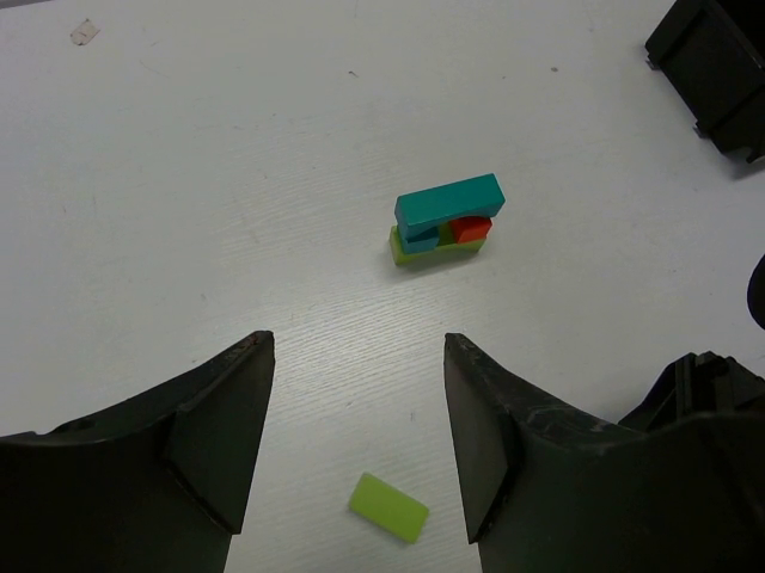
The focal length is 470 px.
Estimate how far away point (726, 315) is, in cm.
39.9
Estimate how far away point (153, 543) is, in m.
0.074
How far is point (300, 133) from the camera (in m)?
0.431
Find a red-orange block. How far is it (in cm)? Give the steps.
Pixel: (469, 229)
Opposite edges: (451, 230), (489, 230)
Size in pixels = 489 - 451 = 38 px
Actual size ≈ 2.9 cm
Depth = focal length * actual size / size in pixels = 470 * 2.9 / 38 = 35.9 cm
